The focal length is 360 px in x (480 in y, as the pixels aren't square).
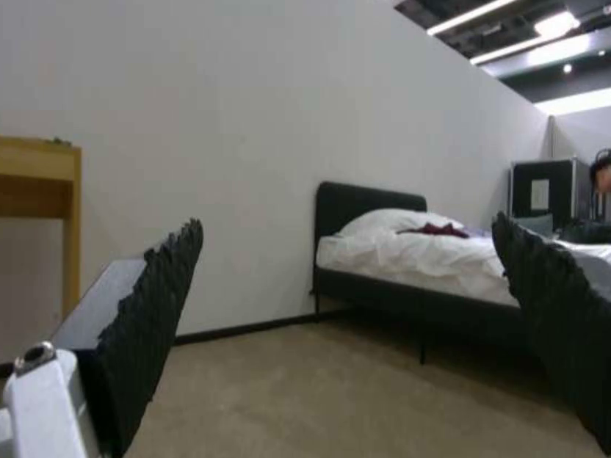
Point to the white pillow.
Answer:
(385, 222)

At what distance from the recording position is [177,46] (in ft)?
6.992

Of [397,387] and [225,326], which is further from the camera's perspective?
[225,326]

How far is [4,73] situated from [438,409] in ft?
7.332

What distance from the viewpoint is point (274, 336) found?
2421 millimetres

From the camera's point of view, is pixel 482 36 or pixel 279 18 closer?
pixel 279 18

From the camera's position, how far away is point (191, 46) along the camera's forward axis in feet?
7.151

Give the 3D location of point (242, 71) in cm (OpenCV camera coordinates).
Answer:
(-41.0, -78.0, 238.6)

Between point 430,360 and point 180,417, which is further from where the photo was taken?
point 430,360

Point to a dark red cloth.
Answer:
(438, 230)

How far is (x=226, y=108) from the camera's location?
2323 mm

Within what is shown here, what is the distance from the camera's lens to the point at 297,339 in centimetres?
237.0

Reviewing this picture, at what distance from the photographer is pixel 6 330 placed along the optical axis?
1705 mm

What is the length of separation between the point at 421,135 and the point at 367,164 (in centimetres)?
83.7

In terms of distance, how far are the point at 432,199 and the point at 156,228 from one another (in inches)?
108.25

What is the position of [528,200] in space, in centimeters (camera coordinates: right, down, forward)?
(292.9, -28.6, 455.5)

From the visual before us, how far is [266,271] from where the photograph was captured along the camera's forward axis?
8.290 feet

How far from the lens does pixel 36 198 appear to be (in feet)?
5.442

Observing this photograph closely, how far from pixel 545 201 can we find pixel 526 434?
3848mm
